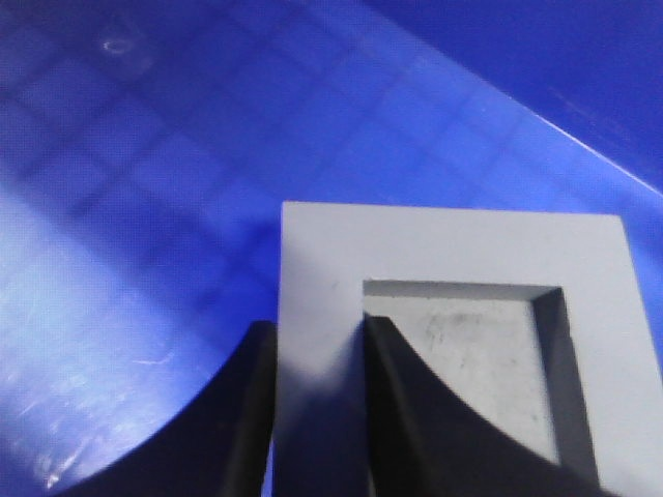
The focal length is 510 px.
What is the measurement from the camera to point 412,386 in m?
0.091

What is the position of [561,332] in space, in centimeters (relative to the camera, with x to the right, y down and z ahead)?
(6.0, 2.7, 12.9)

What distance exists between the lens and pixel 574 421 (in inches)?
4.85

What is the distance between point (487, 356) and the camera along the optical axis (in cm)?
13.6

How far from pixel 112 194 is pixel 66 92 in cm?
5.6

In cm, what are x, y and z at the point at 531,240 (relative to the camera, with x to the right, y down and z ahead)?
(5.5, 0.4, 13.4)

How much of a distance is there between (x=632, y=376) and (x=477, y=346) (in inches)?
1.40

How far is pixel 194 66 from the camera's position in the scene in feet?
0.794

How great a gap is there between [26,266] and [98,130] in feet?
0.212

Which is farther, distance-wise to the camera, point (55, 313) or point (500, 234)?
point (55, 313)

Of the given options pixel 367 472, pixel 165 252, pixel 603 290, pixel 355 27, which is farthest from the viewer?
pixel 355 27

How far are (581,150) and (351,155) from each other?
0.383ft

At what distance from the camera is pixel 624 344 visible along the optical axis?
0.126 metres

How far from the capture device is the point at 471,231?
5.30 inches

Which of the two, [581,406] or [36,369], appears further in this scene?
[36,369]

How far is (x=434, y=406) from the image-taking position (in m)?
0.083

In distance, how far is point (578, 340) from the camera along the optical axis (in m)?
0.125

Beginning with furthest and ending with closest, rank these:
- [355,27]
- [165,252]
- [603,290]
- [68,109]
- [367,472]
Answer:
[355,27], [68,109], [165,252], [603,290], [367,472]

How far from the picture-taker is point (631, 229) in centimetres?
24.7

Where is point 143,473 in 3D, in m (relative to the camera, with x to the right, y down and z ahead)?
(-0.022, 0.031, 0.064)

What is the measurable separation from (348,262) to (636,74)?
16.9cm

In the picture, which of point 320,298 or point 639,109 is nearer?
point 320,298

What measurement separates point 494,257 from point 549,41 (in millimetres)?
142
